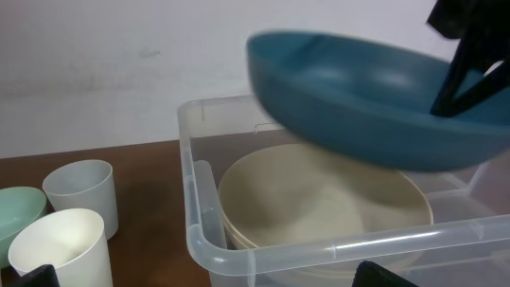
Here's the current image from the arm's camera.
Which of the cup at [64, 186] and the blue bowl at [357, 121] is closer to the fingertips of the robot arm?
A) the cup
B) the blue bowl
B

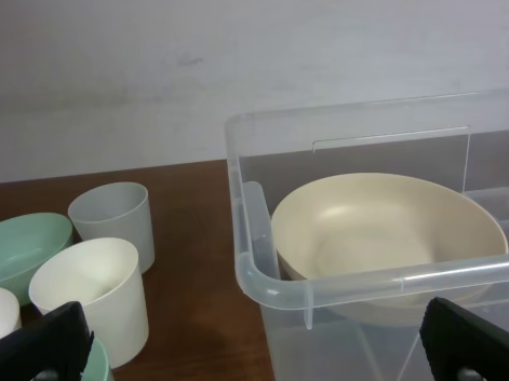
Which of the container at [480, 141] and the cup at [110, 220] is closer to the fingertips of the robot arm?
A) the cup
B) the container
A

